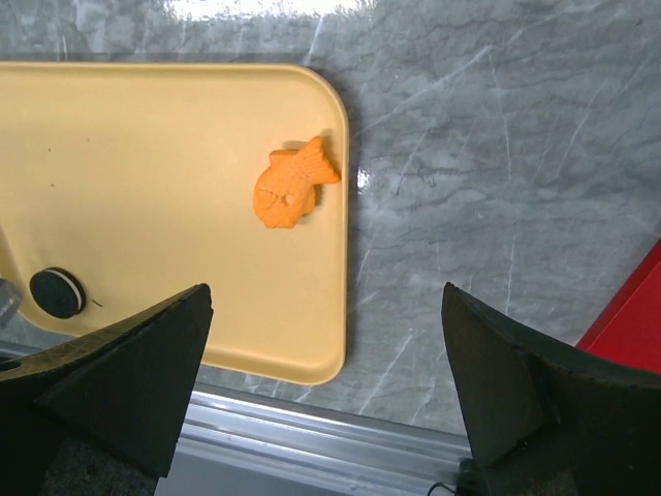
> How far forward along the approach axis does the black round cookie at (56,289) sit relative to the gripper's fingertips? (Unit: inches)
4in ahead.
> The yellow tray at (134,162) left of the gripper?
Yes.
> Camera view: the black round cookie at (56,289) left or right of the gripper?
Left, no doubt.
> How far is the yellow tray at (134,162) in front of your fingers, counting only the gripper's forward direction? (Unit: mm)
Close to 136mm.
